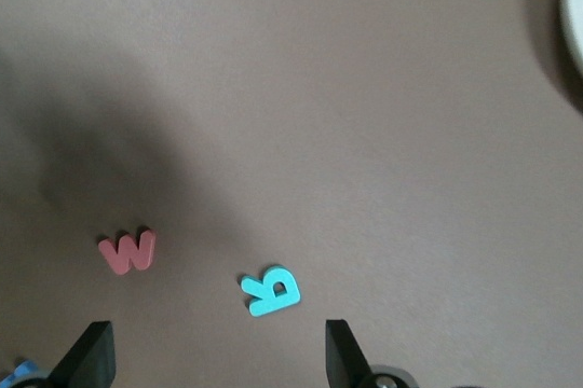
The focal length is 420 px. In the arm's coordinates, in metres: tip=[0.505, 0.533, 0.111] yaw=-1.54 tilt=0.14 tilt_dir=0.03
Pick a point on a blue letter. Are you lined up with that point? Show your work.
Blue letter: pixel (17, 371)
Spot straight below the gripper: (229, 273)
Error right in the picture: about -0.138 m
Error up in the picture: about -0.060 m
Picture right, in the arm's axes = (cos(yaw), sin(yaw)) = (cos(-1.54), sin(-1.54)) = (0.031, -1.000)
Picture up, in the arm's axes = (-sin(yaw), cos(yaw)) = (1.000, 0.031)
Move = error right * picture right + error up * picture up = -0.138 * (0.031, -1.000) + (-0.060) * (1.000, 0.031) = (-0.064, 0.136) m
New position = tip + move = (0.505, 0.533) + (-0.064, 0.136) = (0.441, 0.669) m
Distance to move = sqrt((-0.064)^2 + 0.136^2) = 0.150 m
Lined up (within 0.02 m)? 0.150 >= 0.02, so no
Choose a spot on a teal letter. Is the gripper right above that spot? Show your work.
Teal letter: pixel (270, 291)
Spot straight below the gripper: (229, 273)
Error right in the picture: about 0.027 m
Error up in the picture: about -0.011 m
Picture right, in the arm's axes = (cos(yaw), sin(yaw)) = (cos(-1.54), sin(-1.54)) = (0.031, -1.000)
Picture up, in the arm's axes = (-sin(yaw), cos(yaw)) = (1.000, 0.031)
Move = error right * picture right + error up * picture up = 0.027 * (0.031, -1.000) + (-0.011) * (1.000, 0.031) = (-0.010, -0.027) m
New position = tip + move = (0.505, 0.533) + (-0.010, -0.027) = (0.495, 0.506) m
Distance to move = sqrt((-0.010)^2 + (-0.027)^2) = 0.029 m
Lined up (within 0.02 m)? 0.029 >= 0.02, so no
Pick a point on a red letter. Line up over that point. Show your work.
Red letter: pixel (127, 249)
Spot straight below the gripper: (229, 273)
Error right in the picture: about -0.065 m
Error up in the picture: about 0.018 m
Picture right, in the arm's axes = (cos(yaw), sin(yaw)) = (cos(-1.54), sin(-1.54)) = (0.031, -1.000)
Picture up, in the arm's axes = (-sin(yaw), cos(yaw)) = (1.000, 0.031)
Move = error right * picture right + error up * picture up = -0.065 * (0.031, -1.000) + 0.018 * (1.000, 0.031) = (0.016, 0.066) m
New position = tip + move = (0.505, 0.533) + (0.016, 0.066) = (0.521, 0.599) m
Distance to move = sqrt(0.016^2 + 0.066^2) = 0.068 m
Lined up to begin with (within 0.02 m)? 0.068 >= 0.02, so no
